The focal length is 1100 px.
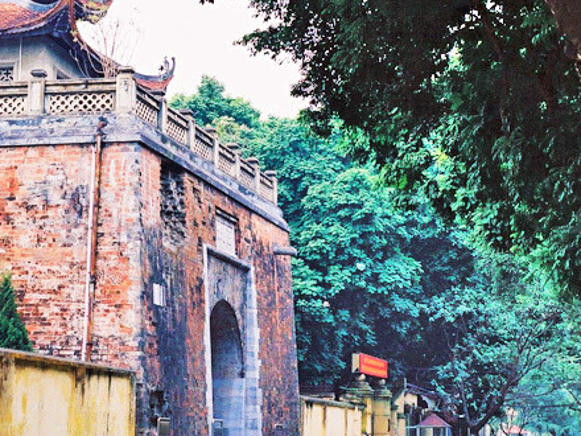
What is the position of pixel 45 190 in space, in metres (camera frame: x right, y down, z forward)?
(-4.87, -0.54, 21.66)

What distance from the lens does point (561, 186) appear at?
12.3 m

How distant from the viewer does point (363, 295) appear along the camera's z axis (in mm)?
39030

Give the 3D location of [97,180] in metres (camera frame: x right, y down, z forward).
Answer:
(-3.80, -0.74, 21.46)

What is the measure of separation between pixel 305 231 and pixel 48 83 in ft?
57.4

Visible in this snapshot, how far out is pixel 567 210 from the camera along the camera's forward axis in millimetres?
13110

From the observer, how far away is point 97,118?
71.4ft

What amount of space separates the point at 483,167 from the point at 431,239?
2788 centimetres

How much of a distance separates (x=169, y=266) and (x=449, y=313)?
1934 centimetres

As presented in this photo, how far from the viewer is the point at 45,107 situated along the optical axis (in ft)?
72.1

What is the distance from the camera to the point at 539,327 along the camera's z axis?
41625mm

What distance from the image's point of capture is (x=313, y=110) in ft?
46.3

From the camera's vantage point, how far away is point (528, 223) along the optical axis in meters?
15.0

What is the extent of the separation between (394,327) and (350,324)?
76.3 inches

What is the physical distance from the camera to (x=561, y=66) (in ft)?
35.9

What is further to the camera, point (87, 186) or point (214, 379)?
point (214, 379)

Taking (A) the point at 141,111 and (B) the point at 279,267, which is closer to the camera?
(A) the point at 141,111

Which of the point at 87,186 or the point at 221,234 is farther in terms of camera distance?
the point at 221,234

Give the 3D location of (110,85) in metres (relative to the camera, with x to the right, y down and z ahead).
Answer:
(-3.63, -2.67, 22.01)

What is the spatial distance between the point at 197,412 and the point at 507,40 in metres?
14.4

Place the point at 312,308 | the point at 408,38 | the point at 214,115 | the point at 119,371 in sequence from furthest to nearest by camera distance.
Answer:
the point at 214,115 → the point at 312,308 → the point at 119,371 → the point at 408,38

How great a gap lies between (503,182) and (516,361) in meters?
28.0

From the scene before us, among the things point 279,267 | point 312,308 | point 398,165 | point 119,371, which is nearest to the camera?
point 398,165
